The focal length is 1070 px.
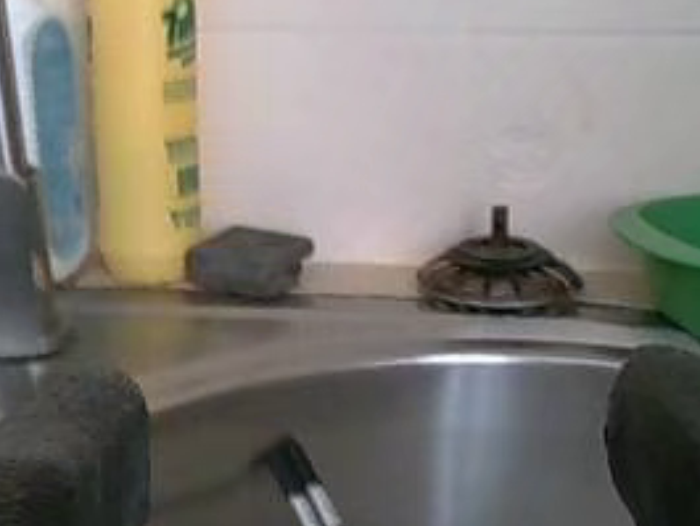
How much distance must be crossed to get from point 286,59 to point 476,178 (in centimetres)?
10.9

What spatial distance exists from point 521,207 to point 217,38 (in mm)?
169

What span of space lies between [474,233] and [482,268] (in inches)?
1.76

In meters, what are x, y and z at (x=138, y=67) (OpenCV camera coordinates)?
(-0.094, -0.086, 0.477)

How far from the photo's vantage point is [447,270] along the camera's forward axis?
1.692 ft

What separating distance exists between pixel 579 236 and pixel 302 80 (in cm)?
15.7

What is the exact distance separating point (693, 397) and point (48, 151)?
0.424 metres

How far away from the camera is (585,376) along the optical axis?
0.446 m

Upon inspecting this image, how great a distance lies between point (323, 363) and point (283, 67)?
15.7cm

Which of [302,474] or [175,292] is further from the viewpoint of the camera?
[175,292]

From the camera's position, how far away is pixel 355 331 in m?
0.474

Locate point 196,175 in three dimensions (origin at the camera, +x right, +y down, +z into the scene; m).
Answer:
(-0.074, -0.042, 0.519)

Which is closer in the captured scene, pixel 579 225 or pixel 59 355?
pixel 59 355

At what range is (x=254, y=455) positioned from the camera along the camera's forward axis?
422mm

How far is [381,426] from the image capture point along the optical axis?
0.443 meters

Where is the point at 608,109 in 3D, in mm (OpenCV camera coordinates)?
(123, -73, 525)

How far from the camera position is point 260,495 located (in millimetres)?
419

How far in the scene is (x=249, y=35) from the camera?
20.27 inches

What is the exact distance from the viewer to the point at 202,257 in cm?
50.6

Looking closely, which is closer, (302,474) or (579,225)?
(302,474)

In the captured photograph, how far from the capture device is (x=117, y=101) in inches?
18.87
